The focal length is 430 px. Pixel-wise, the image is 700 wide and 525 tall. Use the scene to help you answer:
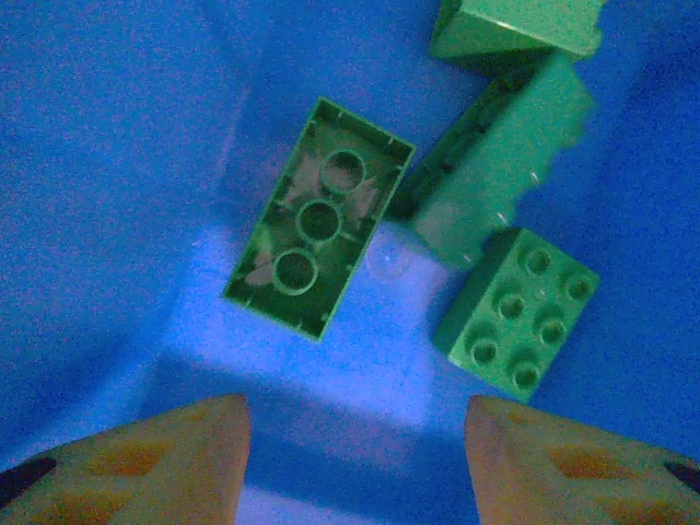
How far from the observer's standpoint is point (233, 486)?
0.08 m

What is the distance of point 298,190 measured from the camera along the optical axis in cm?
12.8

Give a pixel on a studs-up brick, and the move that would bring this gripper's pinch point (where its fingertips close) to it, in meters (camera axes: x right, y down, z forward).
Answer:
[517, 313], offset (0.051, -0.018, 0.040)

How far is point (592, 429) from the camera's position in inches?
2.86

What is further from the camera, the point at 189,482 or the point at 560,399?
the point at 560,399

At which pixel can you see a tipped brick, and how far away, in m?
(494,179), 0.118 m

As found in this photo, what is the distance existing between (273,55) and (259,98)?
0.01 meters

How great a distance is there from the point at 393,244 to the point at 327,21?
7.8 cm

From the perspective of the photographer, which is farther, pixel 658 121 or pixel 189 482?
pixel 658 121

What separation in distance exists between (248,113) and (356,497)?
14.1 centimetres

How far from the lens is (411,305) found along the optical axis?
151 millimetres

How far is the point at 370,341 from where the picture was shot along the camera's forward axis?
0.15 m

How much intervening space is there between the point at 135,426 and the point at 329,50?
0.406 feet

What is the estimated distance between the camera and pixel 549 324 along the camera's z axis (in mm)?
132

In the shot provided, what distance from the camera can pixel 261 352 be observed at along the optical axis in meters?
0.15

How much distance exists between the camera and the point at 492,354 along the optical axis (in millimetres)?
134

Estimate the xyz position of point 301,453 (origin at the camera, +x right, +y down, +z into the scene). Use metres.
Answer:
(-0.017, 0.069, 0.152)

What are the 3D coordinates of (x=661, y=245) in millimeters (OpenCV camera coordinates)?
(87, -5, 118)

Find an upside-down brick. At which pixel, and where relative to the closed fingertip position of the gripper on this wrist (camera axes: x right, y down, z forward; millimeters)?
(319,216), offset (-10, -48, 35)

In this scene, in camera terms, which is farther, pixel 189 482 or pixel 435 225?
pixel 435 225
